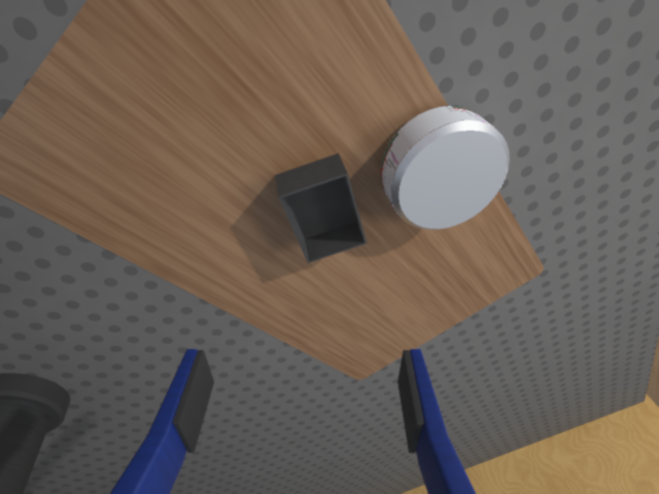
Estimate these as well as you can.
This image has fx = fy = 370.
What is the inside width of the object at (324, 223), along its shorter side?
1.8 inches.
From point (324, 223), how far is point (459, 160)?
4.4 inches.
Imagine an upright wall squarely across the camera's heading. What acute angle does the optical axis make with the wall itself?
41 deg.
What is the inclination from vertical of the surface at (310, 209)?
90 deg.
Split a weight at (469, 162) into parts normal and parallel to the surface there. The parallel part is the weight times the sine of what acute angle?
0 deg.
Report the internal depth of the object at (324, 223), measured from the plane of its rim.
1.1 inches.
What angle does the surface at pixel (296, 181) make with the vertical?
0 deg.
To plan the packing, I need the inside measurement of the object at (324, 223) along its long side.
2.4 inches.
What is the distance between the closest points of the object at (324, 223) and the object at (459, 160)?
1.0 inches.
